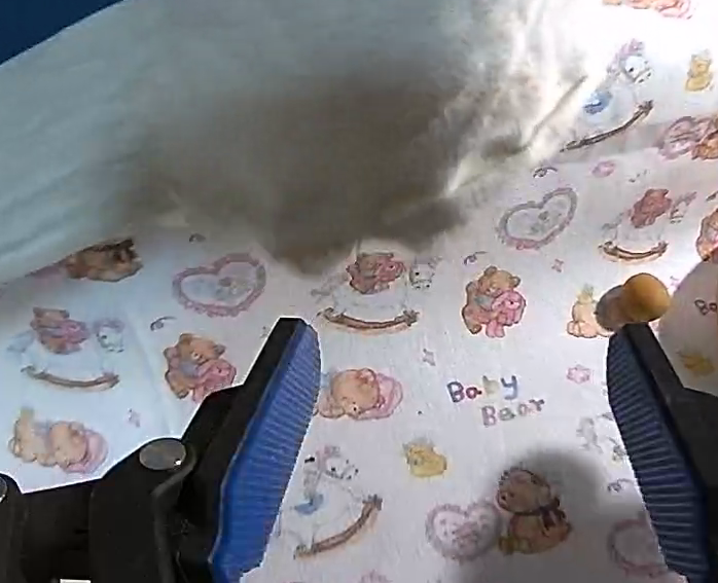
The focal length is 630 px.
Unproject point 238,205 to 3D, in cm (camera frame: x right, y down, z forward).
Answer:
(-2.0, -1.4, 10.2)

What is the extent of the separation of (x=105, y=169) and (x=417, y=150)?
0.215 feet

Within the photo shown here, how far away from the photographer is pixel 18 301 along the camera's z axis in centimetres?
22.1

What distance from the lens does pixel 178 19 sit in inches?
3.29

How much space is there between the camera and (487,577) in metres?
0.215

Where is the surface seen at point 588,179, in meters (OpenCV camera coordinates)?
(0.094, -0.045, 0.245)

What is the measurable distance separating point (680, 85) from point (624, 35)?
0.124ft

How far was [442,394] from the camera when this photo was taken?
0.269 m

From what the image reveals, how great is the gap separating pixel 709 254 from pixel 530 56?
0.279m

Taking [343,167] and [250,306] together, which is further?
[250,306]

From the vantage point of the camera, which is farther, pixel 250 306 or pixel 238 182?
pixel 250 306

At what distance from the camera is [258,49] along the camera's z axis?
79 mm

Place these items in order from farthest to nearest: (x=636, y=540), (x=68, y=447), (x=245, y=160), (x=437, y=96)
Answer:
(x=68, y=447)
(x=636, y=540)
(x=245, y=160)
(x=437, y=96)

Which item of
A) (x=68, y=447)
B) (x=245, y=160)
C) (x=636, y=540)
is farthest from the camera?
(x=68, y=447)

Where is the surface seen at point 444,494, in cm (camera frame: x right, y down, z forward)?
(3.1, 8.0, 23.9)

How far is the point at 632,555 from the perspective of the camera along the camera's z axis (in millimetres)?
212

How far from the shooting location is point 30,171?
11.3 cm

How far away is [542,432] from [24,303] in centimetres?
21.2

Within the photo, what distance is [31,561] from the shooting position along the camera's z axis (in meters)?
0.074

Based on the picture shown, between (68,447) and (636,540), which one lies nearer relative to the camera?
(636,540)

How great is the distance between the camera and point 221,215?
10.8 centimetres

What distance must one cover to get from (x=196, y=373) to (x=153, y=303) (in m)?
0.040

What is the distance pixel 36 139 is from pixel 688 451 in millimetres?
124
